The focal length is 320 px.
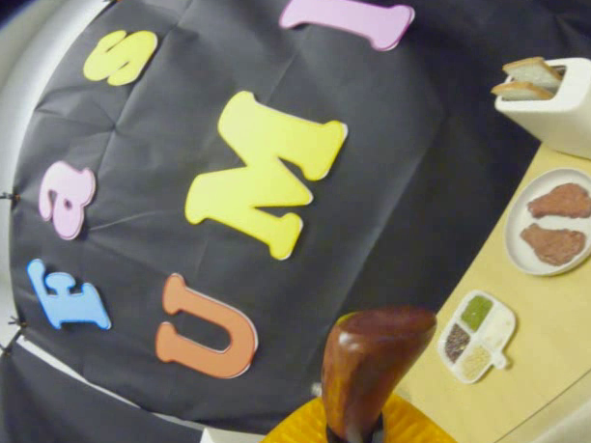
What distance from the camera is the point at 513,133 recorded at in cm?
58.5

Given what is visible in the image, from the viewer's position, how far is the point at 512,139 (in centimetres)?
58.8

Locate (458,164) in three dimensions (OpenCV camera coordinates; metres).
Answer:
(0.355, -0.159, 0.621)

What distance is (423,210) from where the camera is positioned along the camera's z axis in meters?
0.651

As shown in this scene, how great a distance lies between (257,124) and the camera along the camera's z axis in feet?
2.267

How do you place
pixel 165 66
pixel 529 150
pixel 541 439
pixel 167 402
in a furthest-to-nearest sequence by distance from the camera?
pixel 167 402, pixel 165 66, pixel 529 150, pixel 541 439

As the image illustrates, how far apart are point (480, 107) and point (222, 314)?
0.863 metres

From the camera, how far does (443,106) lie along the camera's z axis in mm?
603

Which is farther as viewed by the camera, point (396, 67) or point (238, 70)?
point (238, 70)

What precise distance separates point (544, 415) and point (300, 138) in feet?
2.424

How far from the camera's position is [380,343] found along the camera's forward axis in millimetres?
71

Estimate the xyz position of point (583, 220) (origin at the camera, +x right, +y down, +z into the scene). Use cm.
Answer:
(43.1, -2.6, 32.2)

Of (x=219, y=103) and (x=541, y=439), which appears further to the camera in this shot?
(x=219, y=103)

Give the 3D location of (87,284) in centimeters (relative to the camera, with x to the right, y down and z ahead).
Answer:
(-66.9, 18.1, 79.8)

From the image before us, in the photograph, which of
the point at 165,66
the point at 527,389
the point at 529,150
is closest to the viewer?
the point at 527,389

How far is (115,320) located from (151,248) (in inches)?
12.16

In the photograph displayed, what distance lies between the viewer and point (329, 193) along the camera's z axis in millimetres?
686

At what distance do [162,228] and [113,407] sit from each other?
27.77 inches

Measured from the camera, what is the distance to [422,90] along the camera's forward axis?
60.3cm

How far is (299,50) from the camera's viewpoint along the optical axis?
635mm

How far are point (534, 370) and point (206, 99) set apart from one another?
907 millimetres

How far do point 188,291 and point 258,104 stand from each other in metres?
0.552

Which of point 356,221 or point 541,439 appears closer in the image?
point 541,439
